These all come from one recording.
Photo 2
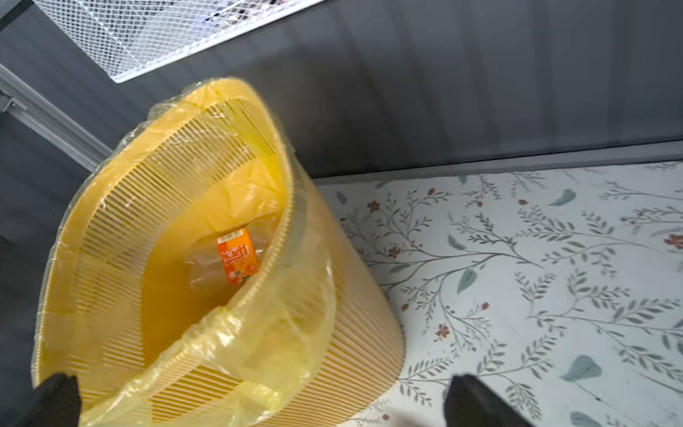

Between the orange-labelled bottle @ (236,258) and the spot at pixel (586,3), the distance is 40.2 cm.
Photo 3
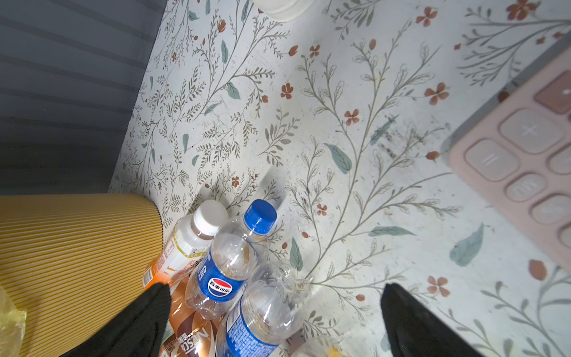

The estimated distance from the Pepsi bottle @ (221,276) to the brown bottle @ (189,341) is 11.5 cm.
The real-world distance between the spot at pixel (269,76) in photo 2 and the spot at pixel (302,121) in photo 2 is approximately 9.0 cm.
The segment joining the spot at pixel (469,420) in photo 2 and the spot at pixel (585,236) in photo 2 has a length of 41.7 cm.
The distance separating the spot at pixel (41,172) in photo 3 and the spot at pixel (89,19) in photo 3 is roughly 35.3 cm.
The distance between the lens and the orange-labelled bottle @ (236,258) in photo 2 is 43.4 cm.
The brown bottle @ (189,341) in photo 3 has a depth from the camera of 27.1 cm.
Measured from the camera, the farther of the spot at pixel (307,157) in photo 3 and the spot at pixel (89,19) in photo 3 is the spot at pixel (89,19) in photo 3.
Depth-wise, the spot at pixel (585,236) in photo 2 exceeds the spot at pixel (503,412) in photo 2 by 36.6 cm.
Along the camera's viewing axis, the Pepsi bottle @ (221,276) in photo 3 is 22.8 cm out.
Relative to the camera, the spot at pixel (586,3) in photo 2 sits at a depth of 36.0 cm.
